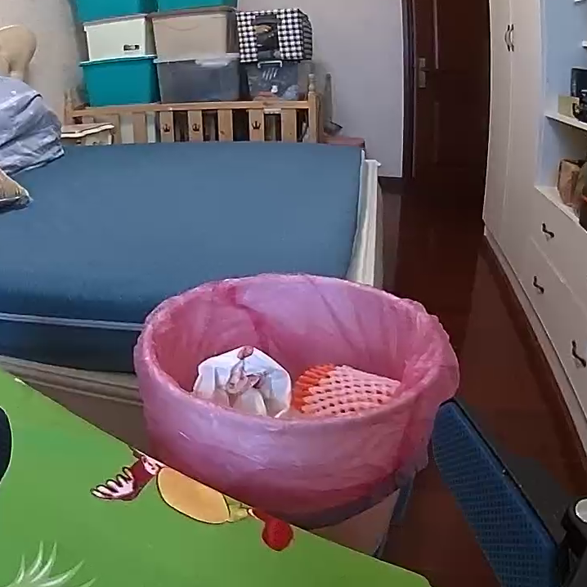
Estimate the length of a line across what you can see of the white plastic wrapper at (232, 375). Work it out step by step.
Physical span ≈ 6.8 cm
Opposite edges: (199, 364), (291, 395)
Apparent span = sqrt((291 - 199)^2 + (395 - 364)^2) = 97 px
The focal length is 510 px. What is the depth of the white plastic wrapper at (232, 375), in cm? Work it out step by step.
Depth = focal length * physical span / apparent span = 510 * 6.8 / 97 = 35.8 cm
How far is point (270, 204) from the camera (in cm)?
131.0
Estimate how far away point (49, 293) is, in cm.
89.4
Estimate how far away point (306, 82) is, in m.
3.042
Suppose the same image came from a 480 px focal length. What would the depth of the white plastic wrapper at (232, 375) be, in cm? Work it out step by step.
Depth = focal length * physical span / apparent span = 480 * 6.8 / 97 = 33.6 cm
